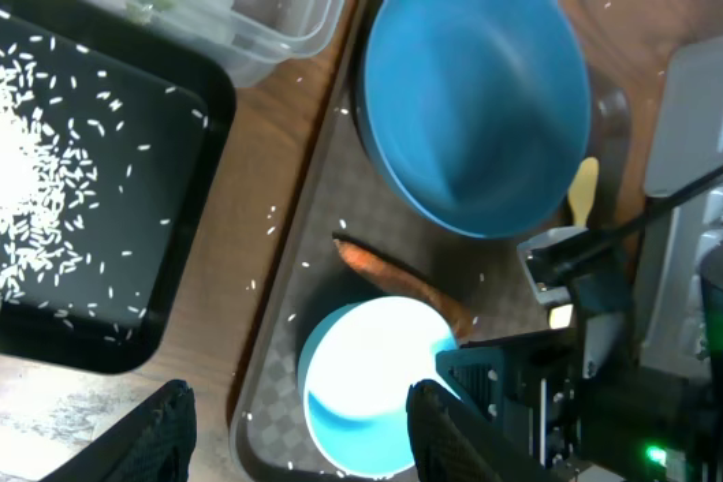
tcp to the black tray at (151,66) along the approach axis, how far
Report lengths in cm. Number only. Answer: 22.0
Figure out whether the black tray at (151,66) lies left or right of the hand. Answer: left
need to line the fingers up with the large dark blue bowl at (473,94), which way, left or right? Answer: right
How long is a straight line from the fingertips to the brown tray at (469,266), in cm? Number only. Answer: 30.9
What is the depth value of the large dark blue bowl, in cm? Number only. Answer: 36.4
